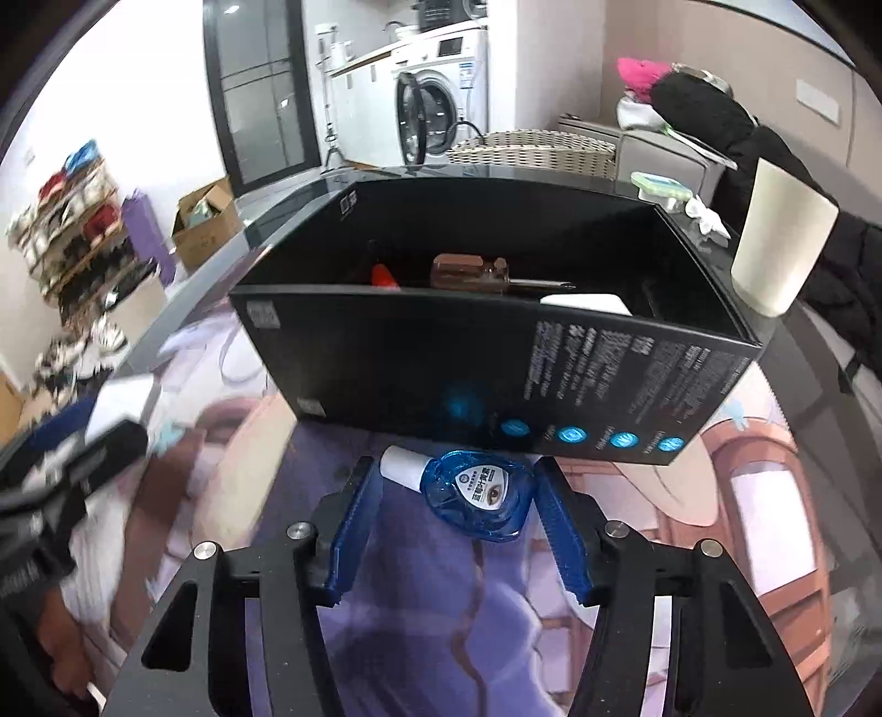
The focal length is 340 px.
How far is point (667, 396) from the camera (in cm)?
9.6
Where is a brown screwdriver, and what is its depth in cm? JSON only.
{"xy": [469, 271], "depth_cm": 18.2}
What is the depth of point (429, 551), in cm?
11.1
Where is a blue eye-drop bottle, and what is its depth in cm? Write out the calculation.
Location: (478, 491)
Edges: (443, 520), (465, 450)
Span in pixels = sqrt((465 - 443)**2 + (520 - 450)**2) = 73 px
Physical span ~ 2.5 cm
Depth = focal length * physical span / span in pixels = 340 * 2.5 / 73 = 11.6 cm
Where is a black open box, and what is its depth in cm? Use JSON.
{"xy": [496, 352], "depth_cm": 9.6}
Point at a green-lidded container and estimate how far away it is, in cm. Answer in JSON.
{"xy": [660, 186], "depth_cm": 32.0}
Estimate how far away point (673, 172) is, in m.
0.413
